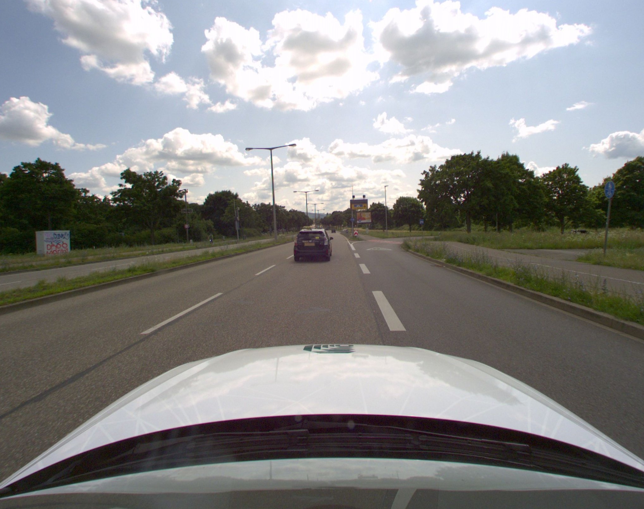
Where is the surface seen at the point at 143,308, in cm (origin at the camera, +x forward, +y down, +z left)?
(609, 103, 348)

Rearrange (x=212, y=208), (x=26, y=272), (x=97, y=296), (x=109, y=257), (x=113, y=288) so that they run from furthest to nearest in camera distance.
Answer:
(x=212, y=208) > (x=109, y=257) > (x=26, y=272) > (x=113, y=288) > (x=97, y=296)

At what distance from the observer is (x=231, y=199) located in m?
75.0

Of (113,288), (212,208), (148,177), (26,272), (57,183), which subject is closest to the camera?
(113,288)

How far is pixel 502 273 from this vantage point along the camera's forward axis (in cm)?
870

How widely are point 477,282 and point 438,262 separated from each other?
16.9ft

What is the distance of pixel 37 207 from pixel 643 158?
90.1 metres

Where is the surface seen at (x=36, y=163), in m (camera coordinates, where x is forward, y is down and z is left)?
(37.40, -11.15, 35.42)

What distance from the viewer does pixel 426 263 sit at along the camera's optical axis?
1324 cm

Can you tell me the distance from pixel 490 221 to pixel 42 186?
81.3 metres

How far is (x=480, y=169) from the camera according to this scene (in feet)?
132

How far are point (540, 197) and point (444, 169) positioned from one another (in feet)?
50.8

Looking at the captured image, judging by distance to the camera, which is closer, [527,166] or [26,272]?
[26,272]

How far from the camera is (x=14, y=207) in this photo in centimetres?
3796

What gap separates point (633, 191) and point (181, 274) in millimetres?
66602

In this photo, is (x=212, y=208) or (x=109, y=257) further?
(x=212, y=208)

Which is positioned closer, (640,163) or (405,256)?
(405,256)

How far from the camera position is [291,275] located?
32.7 ft

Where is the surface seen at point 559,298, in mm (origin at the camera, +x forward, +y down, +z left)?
(5943, 822, -4574)

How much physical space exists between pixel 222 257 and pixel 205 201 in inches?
2527

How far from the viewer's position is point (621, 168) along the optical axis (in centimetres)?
4979

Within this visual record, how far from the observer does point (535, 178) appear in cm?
4781

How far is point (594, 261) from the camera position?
10.4 meters
